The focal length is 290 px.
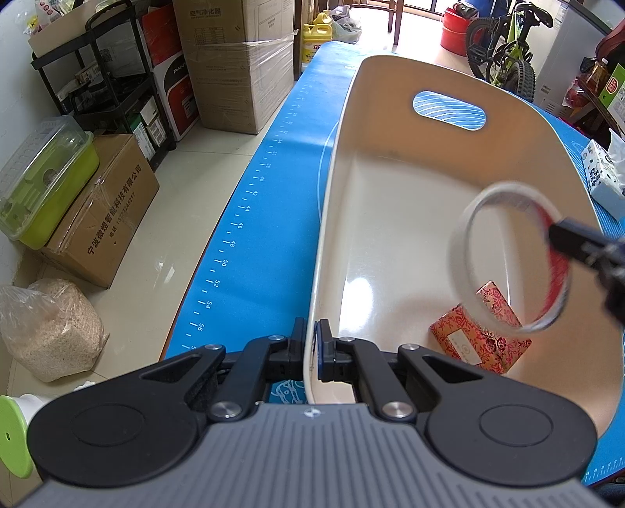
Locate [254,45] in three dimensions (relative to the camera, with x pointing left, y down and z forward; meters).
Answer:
(0.171, -0.627, 0.689)

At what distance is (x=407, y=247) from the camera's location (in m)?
0.252

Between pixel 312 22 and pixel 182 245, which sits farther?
pixel 312 22

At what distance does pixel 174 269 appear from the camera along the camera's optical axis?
0.724m

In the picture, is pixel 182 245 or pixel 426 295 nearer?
pixel 426 295

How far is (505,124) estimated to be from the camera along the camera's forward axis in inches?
9.07

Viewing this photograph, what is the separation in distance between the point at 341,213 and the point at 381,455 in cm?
22.6

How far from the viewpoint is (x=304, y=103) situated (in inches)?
13.93

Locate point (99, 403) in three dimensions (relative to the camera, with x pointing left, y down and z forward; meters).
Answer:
(0.050, 0.034, 0.048)

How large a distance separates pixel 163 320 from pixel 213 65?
772mm

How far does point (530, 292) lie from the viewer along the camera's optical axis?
8.67 inches

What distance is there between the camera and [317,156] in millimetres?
305

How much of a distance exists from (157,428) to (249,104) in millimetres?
1000

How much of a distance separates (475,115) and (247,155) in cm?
75.0

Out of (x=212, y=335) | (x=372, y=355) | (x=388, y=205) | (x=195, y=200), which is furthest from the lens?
(x=195, y=200)

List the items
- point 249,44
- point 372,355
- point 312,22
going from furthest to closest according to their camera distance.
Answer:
1. point 312,22
2. point 249,44
3. point 372,355

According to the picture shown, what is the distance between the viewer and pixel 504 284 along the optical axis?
23.8cm

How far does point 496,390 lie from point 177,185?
0.977m

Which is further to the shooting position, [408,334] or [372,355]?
[408,334]

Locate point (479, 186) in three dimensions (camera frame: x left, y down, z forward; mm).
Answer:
(-193, -81, 291)

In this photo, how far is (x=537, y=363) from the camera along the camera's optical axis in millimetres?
178

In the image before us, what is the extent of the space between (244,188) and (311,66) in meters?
0.289

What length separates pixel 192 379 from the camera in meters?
0.065
